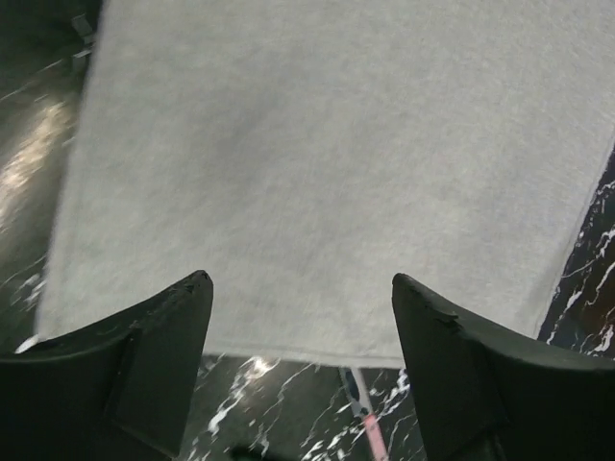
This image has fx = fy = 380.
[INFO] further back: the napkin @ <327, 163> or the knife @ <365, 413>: the knife
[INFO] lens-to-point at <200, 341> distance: 131 mm
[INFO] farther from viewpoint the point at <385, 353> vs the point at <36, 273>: the point at <385, 353>
